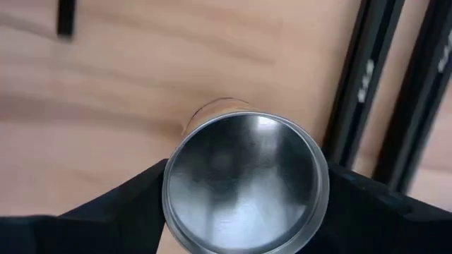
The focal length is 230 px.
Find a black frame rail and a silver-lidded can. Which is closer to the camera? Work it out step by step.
Black frame rail: pixel (427, 74), depth ~ 17.9 cm
Silver-lidded can: pixel (245, 192), depth ~ 9.4 cm
Depths: 9.4 < 17.9
Answer: silver-lidded can
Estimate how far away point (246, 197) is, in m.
0.09
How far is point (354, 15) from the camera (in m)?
0.18
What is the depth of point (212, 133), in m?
0.09
